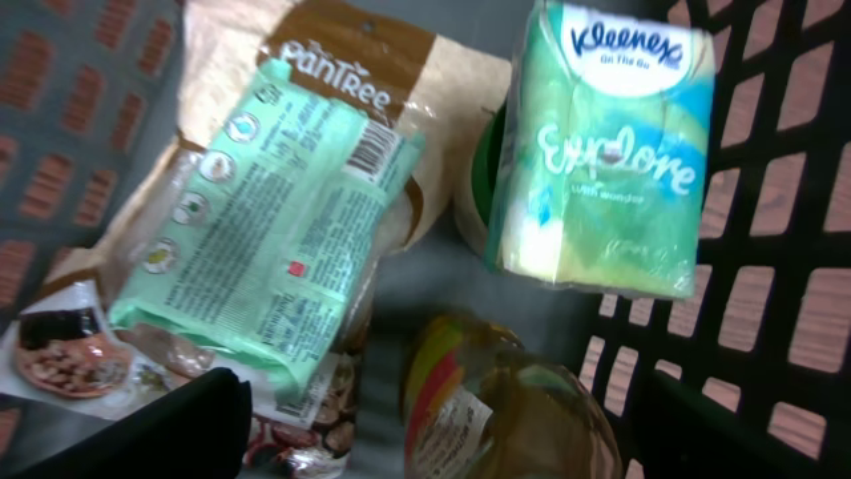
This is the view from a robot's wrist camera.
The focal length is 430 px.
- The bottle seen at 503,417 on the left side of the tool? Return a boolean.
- false
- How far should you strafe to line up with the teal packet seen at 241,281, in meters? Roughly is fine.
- 0.07m to the left
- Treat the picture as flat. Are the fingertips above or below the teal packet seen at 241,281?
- below
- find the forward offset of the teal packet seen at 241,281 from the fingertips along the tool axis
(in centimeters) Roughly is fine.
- 6cm
